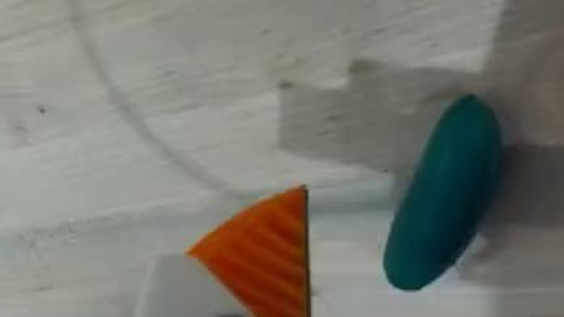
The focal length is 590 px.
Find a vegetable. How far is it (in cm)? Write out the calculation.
Position in the image: (442, 193)
Endpoints: (412, 181), (487, 215)
Size in pixels = sqrt((487 - 412)**2 + (215 - 181)**2) = 82 px
Actual size ~ 3.1 cm
Distance = focal length * actual size / size in pixels = 590 * 3.1 / 82 = 22.3 cm
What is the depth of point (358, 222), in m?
0.27
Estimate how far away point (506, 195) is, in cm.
24.6
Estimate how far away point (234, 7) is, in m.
0.23
